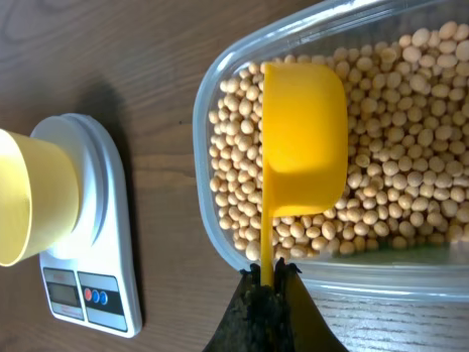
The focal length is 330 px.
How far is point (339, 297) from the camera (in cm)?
20.8
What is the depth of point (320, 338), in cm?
6.1
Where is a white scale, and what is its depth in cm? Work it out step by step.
Location: (87, 262)
Edges: (69, 114), (95, 328)
Size in the image = sqrt((95 - 69)^2 + (328 - 114)^2) = 216 px
Actual size ≈ 21.5 cm
Depth = focal length * actual size / size in the image = 330 * 21.5 / 216 = 32.8 cm
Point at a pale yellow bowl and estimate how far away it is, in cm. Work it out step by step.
Location: (42, 210)
Edges: (25, 136), (25, 257)
Size in the image = 257 - 136 = 121 px
Actual size ≈ 9.9 cm
Depth = focal length * actual size / size in the image = 330 * 9.9 / 121 = 27.0 cm
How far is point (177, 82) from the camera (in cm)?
27.9
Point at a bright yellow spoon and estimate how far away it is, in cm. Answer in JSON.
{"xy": [305, 132], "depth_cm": 11.4}
